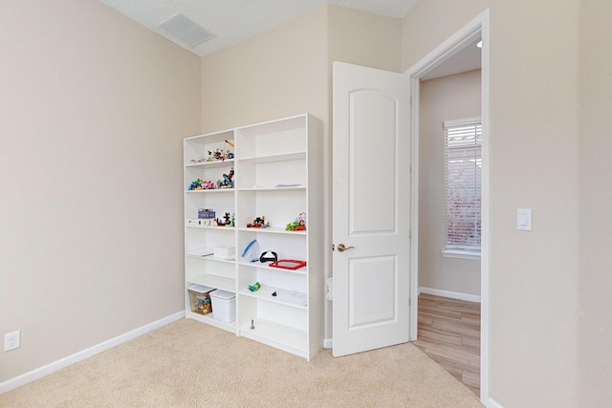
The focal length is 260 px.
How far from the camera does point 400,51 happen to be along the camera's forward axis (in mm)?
2391

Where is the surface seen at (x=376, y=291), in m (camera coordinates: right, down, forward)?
(0.58, 0.72, 2.15)

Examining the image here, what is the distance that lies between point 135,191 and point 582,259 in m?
3.08

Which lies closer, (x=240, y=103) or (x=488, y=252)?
(x=488, y=252)

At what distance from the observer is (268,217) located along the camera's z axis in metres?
2.56

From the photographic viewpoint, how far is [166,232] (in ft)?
8.87

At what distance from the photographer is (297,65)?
2.37 meters

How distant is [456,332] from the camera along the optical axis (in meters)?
2.50

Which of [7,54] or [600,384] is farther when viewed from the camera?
[7,54]

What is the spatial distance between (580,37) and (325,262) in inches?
76.1

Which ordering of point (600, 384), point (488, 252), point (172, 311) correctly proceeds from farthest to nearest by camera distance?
point (172, 311)
point (488, 252)
point (600, 384)

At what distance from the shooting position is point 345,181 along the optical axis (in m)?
2.05

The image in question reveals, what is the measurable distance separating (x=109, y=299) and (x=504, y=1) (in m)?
3.46

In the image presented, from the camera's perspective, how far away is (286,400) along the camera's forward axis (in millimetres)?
1616

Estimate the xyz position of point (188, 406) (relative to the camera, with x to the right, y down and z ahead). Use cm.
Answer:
(-71, 123, 158)

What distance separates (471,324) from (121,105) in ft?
12.9

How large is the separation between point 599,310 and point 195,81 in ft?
11.9

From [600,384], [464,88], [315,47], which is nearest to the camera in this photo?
[600,384]

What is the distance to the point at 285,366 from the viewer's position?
196 centimetres

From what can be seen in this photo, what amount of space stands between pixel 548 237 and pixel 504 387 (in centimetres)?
89

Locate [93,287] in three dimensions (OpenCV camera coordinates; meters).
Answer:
(-1.75, 0.69, 2.15)

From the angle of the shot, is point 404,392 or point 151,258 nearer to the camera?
point 404,392

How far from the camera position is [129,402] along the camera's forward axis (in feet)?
5.29
